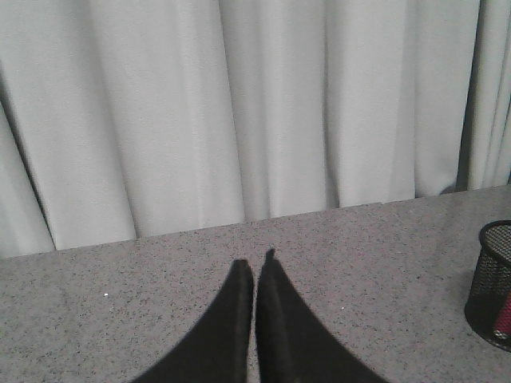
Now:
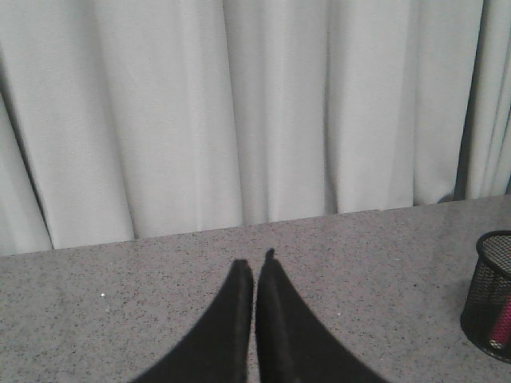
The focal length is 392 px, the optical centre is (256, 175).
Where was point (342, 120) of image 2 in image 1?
[341, 114]
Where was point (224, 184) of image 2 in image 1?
[225, 181]
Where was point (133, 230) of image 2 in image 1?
[135, 230]
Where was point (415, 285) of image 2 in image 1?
[418, 277]
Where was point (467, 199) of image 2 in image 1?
[469, 190]
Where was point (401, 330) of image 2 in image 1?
[405, 323]
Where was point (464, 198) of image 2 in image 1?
[466, 189]
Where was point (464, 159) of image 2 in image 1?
[465, 150]
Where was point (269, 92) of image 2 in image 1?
[267, 88]
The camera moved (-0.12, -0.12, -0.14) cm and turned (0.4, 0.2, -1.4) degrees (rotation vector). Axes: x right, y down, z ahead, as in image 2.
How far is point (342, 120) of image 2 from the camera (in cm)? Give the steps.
Match in image 1: (341, 114)
Lens distortion: small
With the camera's turn undone = (341, 114) rotated by (-0.4, -0.2, 1.4) degrees = (341, 119)
Shift in x = 341 - 342 = -1 px, too small to triangulate
Depth by eye ≈ 57.1 cm
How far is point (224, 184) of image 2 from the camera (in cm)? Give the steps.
Match in image 1: (225, 181)
Lens distortion: small
With the camera's turn undone = (225, 181) rotated by (-0.4, -0.2, 1.4) degrees = (223, 183)
Shift in x = 223 - 224 = -1 px, too small to triangulate
Depth by eye ≈ 55.6 cm
